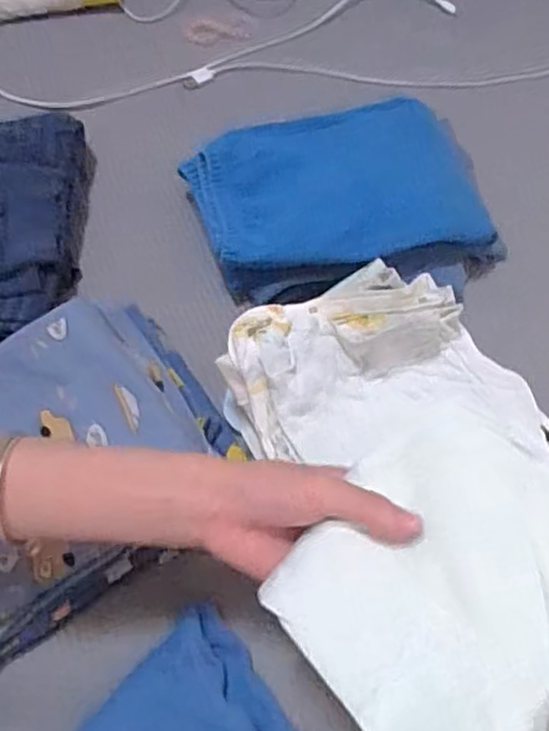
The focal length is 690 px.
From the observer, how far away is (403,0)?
0.761 m

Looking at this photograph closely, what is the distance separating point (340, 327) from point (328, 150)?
197 mm

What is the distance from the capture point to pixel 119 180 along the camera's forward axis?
0.701m

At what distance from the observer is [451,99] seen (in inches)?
28.68

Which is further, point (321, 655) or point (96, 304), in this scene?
point (96, 304)

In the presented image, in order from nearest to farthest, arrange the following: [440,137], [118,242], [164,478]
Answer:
[164,478] < [440,137] < [118,242]

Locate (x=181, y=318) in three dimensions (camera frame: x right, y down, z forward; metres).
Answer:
(-0.095, -0.050, 0.721)

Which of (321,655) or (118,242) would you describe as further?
(118,242)

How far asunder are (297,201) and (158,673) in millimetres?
374

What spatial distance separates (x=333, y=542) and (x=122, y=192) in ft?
1.537

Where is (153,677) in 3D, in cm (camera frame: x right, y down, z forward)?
(-7.5, 19.6, 46.5)

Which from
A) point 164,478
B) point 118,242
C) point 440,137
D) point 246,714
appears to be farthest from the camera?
point 118,242

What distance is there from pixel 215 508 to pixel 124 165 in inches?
17.66

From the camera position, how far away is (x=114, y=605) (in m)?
0.509

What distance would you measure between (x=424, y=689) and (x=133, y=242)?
50.8cm

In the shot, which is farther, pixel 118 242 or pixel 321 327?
pixel 118 242

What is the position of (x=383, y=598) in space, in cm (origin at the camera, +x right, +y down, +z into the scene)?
(5.4, 11.3, 34.5)

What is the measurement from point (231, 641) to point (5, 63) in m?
0.623

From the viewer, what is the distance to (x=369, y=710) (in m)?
0.321

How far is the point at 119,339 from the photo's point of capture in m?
0.527

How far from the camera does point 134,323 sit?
1.770ft

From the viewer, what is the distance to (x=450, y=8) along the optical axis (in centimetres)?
77.0

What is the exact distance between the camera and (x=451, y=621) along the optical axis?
0.332 metres
